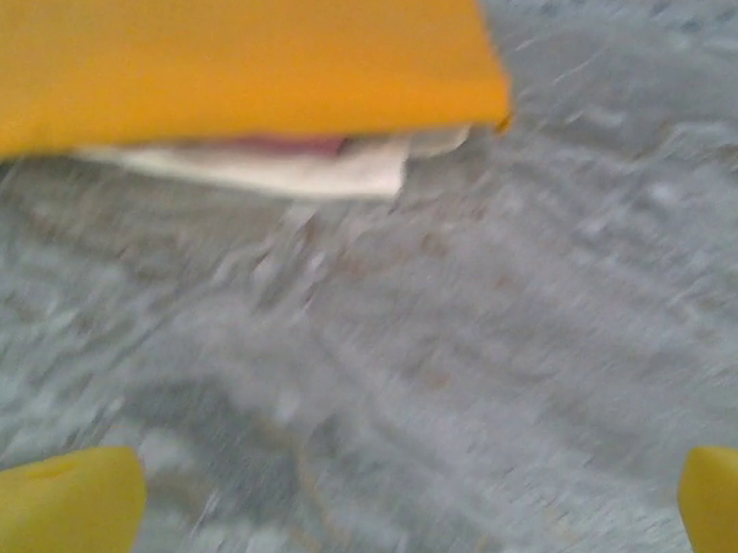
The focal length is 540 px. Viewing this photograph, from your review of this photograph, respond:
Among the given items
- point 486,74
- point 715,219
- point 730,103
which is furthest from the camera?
point 730,103

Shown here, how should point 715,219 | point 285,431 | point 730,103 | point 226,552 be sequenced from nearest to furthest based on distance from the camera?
point 226,552 < point 285,431 < point 715,219 < point 730,103

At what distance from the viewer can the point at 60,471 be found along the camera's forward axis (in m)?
0.084

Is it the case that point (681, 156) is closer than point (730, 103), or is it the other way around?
point (681, 156)

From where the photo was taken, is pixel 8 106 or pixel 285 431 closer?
pixel 285 431

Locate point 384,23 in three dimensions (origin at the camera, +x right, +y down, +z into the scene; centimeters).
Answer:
(0.8, -13.4, 28.3)

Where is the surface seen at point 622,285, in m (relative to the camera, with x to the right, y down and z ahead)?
(0.128, 0.004, 0.264)

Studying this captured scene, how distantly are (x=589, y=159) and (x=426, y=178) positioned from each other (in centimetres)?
10.0

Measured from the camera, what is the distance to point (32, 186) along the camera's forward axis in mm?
302

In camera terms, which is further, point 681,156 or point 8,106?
point 681,156

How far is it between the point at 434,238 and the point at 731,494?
0.211 m

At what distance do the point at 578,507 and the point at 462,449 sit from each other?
5.0 cm

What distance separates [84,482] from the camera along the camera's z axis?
0.083 metres

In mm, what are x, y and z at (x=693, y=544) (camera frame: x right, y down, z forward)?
(56, 46, 88)

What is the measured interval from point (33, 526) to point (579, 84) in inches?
14.66

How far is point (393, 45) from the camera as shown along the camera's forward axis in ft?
0.894

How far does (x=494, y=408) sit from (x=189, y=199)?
19.3 centimetres

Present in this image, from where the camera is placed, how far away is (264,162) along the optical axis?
0.958ft

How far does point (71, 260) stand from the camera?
274 mm

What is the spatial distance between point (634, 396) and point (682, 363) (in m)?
0.032

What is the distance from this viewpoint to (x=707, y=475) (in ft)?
0.277

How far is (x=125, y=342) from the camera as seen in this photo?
0.249 metres

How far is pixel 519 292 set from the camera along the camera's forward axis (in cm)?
26.2
